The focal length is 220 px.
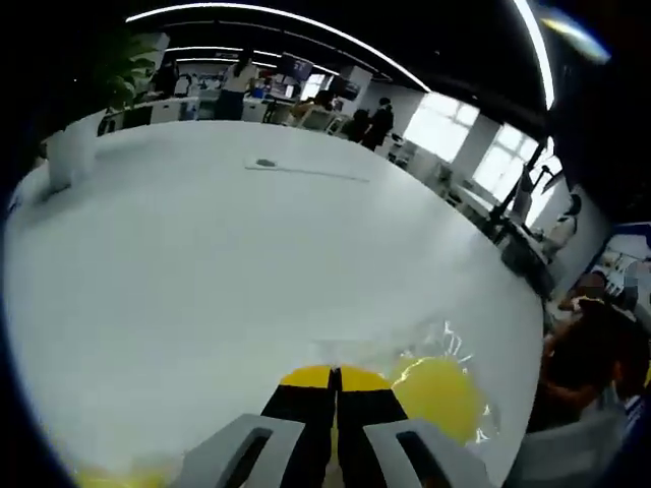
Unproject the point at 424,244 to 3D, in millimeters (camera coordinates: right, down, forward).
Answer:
(150, -29, 342)

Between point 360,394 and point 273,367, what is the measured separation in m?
0.076

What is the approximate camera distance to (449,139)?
132.50 inches

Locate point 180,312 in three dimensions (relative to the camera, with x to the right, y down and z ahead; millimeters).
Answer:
(-117, 38, 128)

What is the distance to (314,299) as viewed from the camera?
18.5cm

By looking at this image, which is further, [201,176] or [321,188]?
[321,188]

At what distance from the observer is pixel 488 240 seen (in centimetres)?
55.8

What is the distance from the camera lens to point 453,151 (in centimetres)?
336.9

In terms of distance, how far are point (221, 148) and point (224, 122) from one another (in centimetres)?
39.9

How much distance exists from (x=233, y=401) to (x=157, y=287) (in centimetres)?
11.0

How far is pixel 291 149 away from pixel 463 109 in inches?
179.27

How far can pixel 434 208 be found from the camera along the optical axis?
0.535m

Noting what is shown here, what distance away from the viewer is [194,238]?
0.184 metres

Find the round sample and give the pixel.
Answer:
(438, 397)

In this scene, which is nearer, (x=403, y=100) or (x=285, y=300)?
(x=285, y=300)

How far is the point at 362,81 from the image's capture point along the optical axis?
4.104m

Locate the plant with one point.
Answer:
(76, 142)

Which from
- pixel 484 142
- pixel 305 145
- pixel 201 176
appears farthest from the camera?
pixel 484 142

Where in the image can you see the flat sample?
(112, 476)

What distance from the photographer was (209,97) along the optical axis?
1.598 meters
